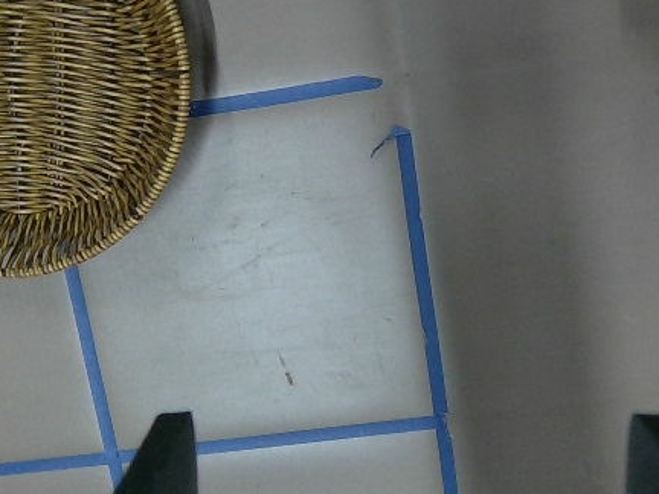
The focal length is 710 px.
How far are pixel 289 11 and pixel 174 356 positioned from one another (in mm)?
246

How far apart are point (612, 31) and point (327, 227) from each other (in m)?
0.218

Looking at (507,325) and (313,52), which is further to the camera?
(507,325)

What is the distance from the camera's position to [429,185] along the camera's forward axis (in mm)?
458

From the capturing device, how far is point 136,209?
1.430ft

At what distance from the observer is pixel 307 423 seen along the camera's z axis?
503 millimetres

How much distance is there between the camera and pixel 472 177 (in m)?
0.454

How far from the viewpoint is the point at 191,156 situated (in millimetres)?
464

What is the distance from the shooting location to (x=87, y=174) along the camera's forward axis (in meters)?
0.464

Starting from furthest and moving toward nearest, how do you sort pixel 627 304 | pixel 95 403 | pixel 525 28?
pixel 95 403
pixel 627 304
pixel 525 28

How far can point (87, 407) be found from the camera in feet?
1.681

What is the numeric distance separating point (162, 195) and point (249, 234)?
63 mm

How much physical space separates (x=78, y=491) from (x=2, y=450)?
2.46 inches

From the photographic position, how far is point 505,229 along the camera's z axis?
46.1cm

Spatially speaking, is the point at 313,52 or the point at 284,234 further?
the point at 284,234

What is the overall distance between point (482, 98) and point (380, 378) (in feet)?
0.660

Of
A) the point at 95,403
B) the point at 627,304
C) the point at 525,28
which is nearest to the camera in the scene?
the point at 525,28

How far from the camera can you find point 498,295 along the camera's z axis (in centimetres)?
47.1

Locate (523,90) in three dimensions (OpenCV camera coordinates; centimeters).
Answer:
(12.3, -9.9, 43.9)

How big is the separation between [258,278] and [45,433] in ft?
0.644

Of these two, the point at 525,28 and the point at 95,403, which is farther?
the point at 95,403

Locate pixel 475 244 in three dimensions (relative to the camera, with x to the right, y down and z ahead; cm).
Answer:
(9.6, -0.2, 46.5)

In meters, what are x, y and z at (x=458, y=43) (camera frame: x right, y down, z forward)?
(0.081, -0.128, 0.435)
